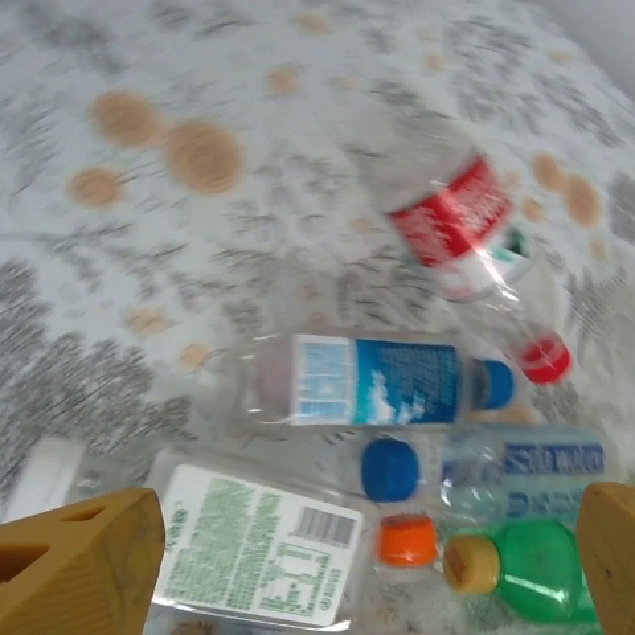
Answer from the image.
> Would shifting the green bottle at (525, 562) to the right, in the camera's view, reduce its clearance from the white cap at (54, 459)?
No.
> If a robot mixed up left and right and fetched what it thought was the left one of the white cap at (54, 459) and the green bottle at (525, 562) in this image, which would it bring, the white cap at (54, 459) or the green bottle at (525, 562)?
The green bottle.
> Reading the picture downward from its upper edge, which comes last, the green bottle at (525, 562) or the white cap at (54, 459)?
The green bottle.
